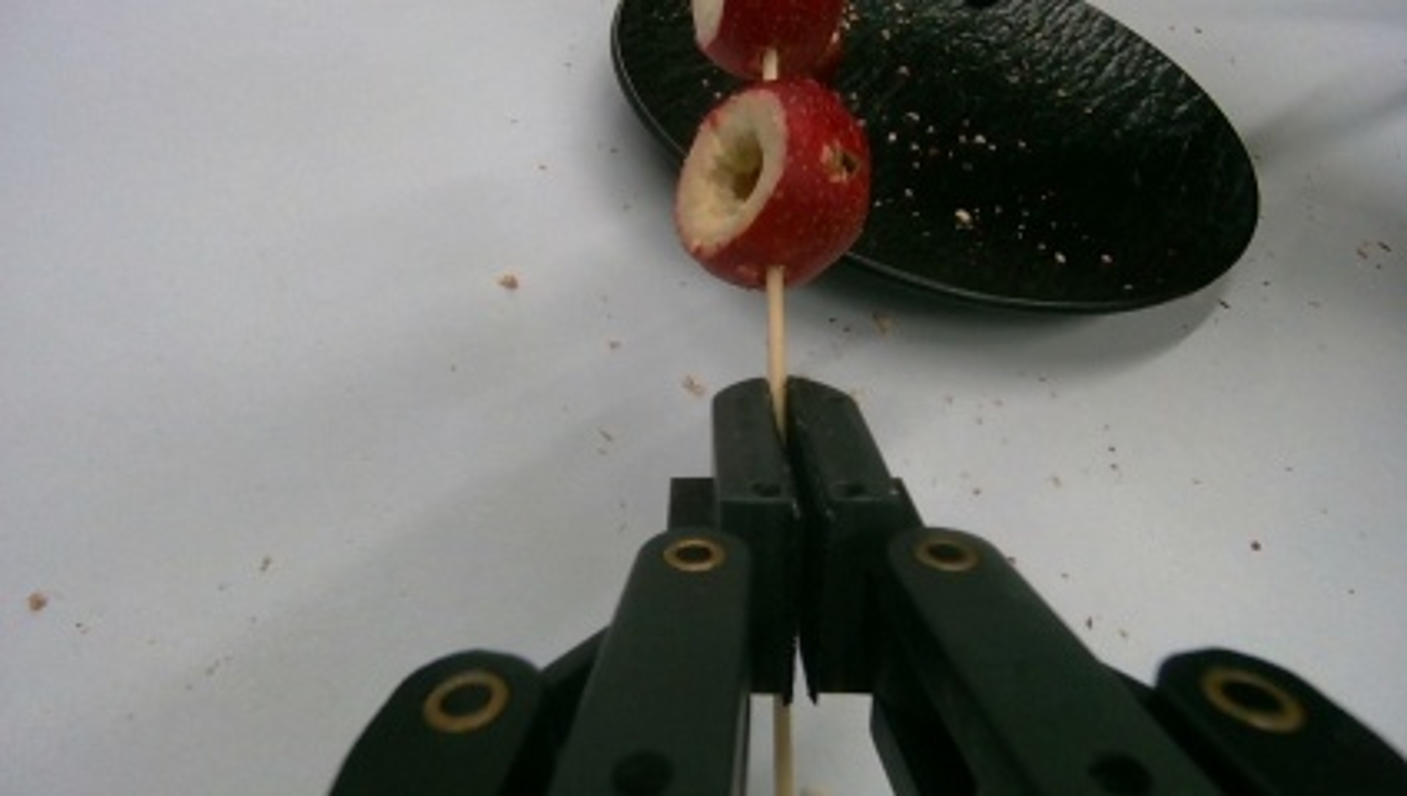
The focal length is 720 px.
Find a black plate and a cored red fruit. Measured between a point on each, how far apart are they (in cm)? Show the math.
Black plate: at (1066, 203), depth ≈ 22.1 cm
Cored red fruit: at (774, 180), depth ≈ 8.5 cm
Offset in the image plane ≈ 10.9 cm
Depth offset = 22.1 − 8.5 = 13.6 cm
Distance = √(offset in the image plane² + depth offset²) = √(10.9² + 13.6²) = 17.4 cm
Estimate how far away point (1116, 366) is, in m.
0.20
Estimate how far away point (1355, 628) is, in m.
0.16
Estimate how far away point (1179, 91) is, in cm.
25.5
